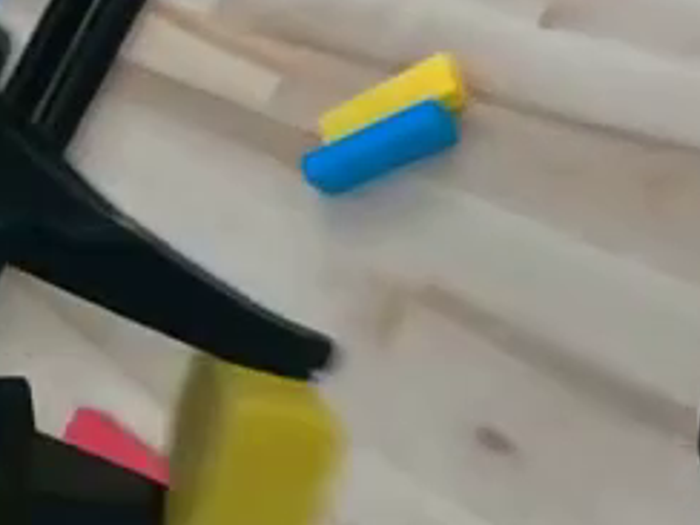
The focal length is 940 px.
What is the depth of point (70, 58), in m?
0.64
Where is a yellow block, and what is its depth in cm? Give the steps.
Pixel: (431, 81)
Opposite edges: (324, 112), (461, 79)
Size in the image = √((461 − 324)² + (112 − 79)²) = 141 px
Real size ≈ 7.3 cm
Depth = focal length × real size ÷ size in the image = 940 × 7.3 ÷ 141 = 48.7 cm
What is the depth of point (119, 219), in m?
0.13
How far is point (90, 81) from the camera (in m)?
0.63
